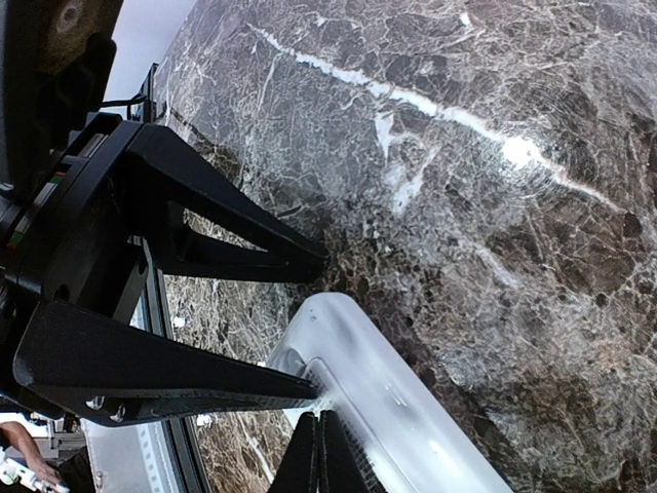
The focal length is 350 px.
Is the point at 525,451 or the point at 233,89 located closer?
the point at 525,451

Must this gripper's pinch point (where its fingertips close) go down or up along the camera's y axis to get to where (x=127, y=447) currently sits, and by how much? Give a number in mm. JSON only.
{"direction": "down", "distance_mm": 163}

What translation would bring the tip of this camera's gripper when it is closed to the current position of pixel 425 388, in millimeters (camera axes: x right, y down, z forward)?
(31, -10, 1)

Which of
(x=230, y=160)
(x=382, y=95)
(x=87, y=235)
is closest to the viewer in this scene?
(x=87, y=235)

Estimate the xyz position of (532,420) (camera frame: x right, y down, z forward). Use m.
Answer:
(0.058, 0.047, 0.075)

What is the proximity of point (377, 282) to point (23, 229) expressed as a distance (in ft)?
0.366

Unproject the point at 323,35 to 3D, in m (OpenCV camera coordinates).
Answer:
(0.003, -0.114, 0.167)

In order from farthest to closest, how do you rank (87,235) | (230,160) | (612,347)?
(230,160), (87,235), (612,347)

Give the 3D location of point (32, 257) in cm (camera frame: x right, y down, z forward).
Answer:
(-7.1, 0.2, 6.7)

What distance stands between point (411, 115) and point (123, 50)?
0.560m

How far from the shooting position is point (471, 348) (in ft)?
0.303

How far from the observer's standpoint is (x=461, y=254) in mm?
100

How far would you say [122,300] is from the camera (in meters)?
0.118

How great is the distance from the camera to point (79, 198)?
80 mm

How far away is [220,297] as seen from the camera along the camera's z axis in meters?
0.195

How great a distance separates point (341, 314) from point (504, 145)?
0.074m

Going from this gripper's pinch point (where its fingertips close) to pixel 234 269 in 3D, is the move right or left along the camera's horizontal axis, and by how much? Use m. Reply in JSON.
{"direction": "left", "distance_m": 0.033}

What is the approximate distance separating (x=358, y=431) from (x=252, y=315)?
3.72 inches

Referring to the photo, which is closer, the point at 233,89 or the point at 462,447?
the point at 462,447

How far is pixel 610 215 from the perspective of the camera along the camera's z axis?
0.069 meters

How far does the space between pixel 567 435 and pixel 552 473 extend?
0.012 m

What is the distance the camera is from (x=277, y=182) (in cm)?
17.1

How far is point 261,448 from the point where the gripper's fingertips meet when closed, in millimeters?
78

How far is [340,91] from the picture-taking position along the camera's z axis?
15.0 cm

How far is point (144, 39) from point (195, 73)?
0.269 m

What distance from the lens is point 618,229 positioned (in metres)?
0.067

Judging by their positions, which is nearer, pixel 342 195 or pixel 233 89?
pixel 342 195
